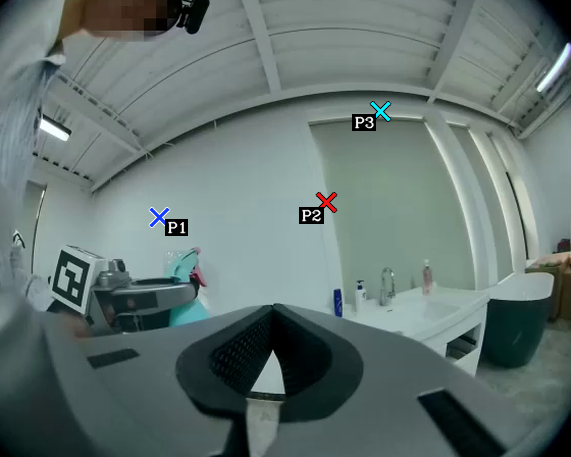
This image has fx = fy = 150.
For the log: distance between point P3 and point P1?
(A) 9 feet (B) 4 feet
(A)
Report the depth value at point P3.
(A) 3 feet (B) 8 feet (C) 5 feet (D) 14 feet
(C)
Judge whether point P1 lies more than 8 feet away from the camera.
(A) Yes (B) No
(B)
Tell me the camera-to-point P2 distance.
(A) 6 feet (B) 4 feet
(B)
